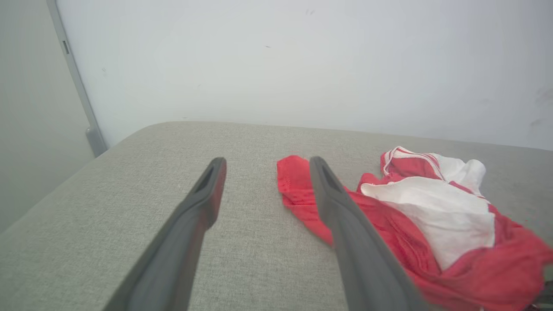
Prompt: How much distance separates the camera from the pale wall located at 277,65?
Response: 59.3 centimetres

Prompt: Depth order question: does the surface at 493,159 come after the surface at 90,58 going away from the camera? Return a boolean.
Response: False

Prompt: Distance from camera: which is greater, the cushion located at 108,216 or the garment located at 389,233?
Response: The cushion

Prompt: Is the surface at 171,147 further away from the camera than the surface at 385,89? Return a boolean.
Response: False

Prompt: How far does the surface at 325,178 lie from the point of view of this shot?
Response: 8.9 centimetres

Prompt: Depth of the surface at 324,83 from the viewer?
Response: 60.8 centimetres

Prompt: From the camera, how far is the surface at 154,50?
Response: 59.7 centimetres

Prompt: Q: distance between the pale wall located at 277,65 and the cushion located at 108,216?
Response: 51.1 centimetres

